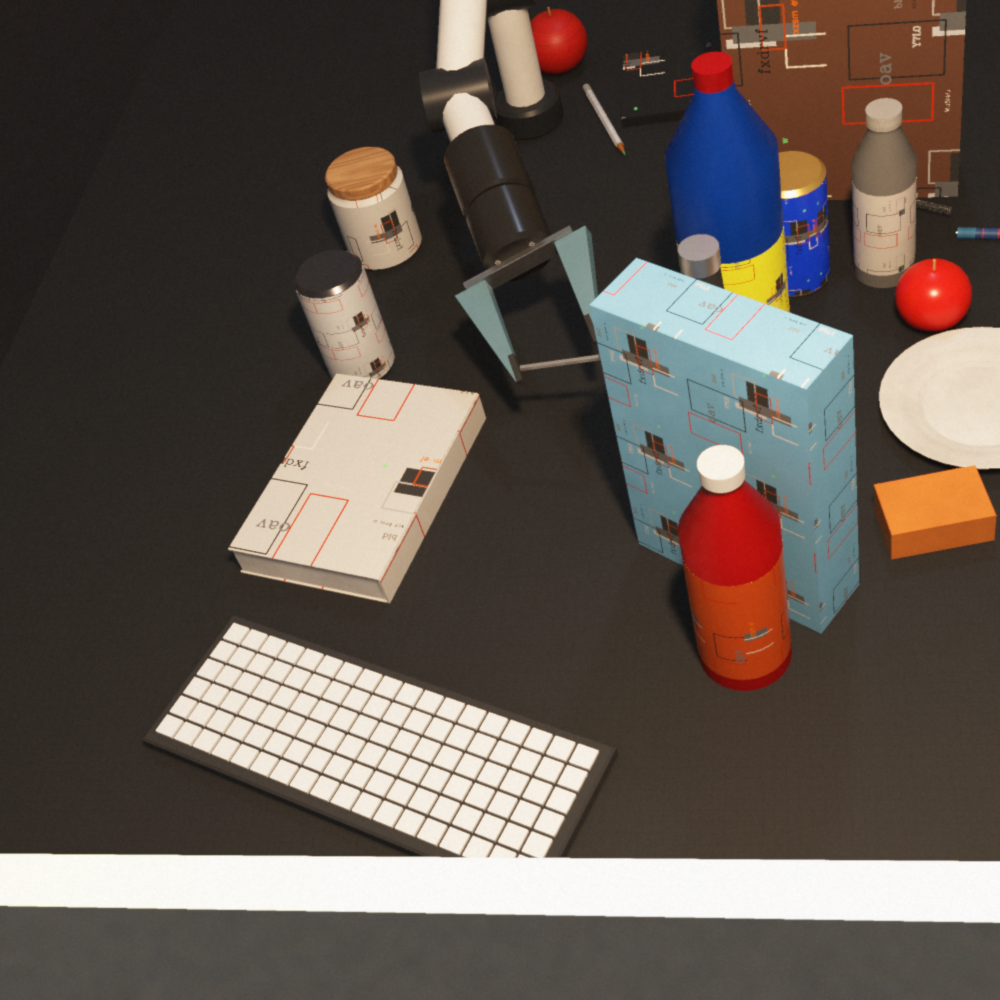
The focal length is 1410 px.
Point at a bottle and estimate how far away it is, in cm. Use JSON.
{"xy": [884, 198], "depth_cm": 123.0}
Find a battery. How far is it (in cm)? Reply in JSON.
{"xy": [978, 233], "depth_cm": 131.5}
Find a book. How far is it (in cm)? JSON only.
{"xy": [360, 486], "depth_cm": 122.9}
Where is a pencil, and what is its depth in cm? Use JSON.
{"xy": [603, 117], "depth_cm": 156.1}
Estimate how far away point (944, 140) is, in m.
1.322
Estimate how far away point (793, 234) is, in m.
1.262
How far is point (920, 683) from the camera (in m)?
1.027
